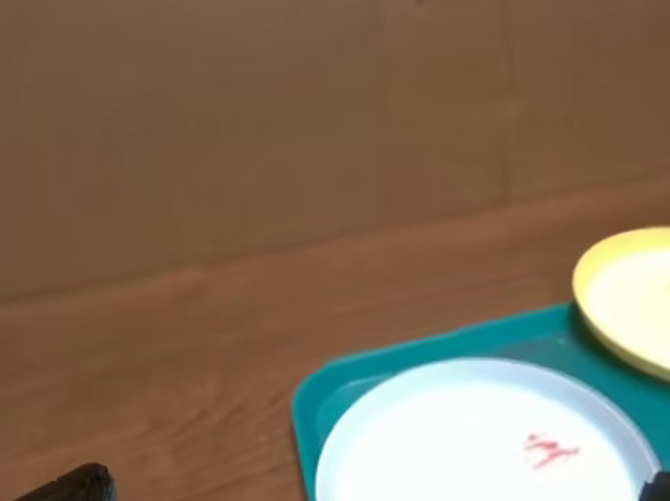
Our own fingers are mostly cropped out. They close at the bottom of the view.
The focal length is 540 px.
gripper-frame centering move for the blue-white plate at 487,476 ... 63 millimetres to the right; 161 millimetres down
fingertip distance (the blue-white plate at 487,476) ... 243 millimetres
